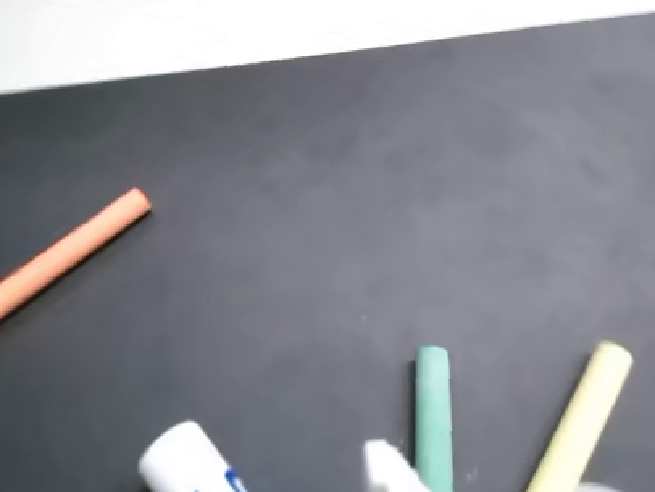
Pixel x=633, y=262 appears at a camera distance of 7 inches.
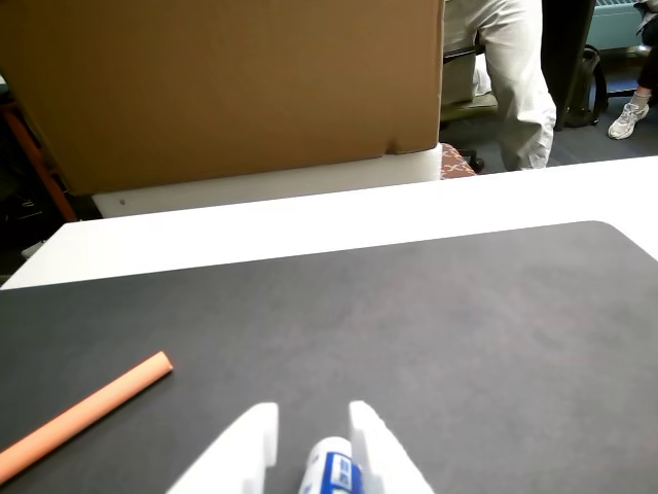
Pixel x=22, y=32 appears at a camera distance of 12 inches.
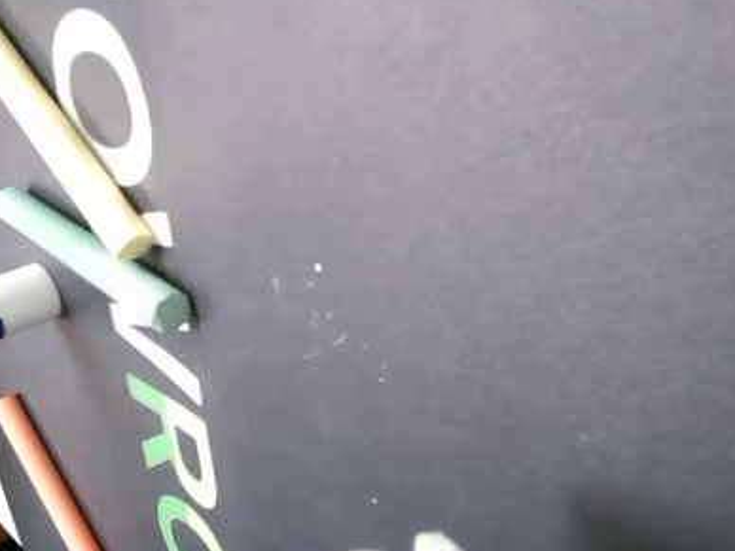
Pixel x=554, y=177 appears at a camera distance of 3 inches.
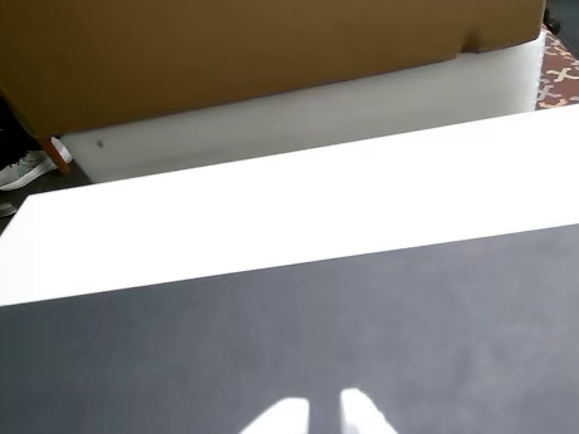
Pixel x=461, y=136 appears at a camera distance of 8 inches.
